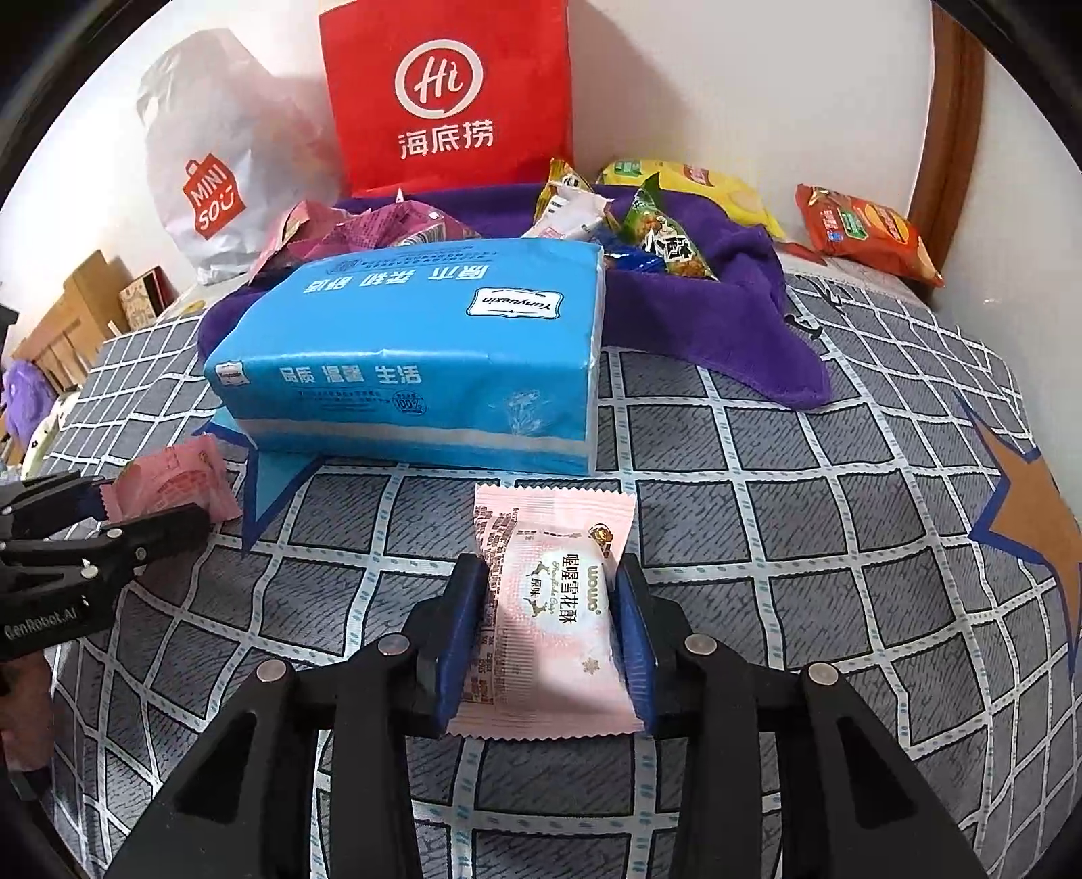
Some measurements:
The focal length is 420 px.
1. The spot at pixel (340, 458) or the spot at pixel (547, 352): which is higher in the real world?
spot at pixel (547, 352)
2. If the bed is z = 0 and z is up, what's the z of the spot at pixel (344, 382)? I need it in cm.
4.4
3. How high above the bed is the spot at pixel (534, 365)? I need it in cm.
5.1
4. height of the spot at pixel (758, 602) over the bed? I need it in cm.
0.0
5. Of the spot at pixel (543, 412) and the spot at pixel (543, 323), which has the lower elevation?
spot at pixel (543, 412)
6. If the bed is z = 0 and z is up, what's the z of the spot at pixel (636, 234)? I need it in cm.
3.7
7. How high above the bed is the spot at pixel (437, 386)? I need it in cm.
4.3
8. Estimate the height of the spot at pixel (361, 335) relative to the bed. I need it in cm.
5.5
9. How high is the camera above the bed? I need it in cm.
11.9
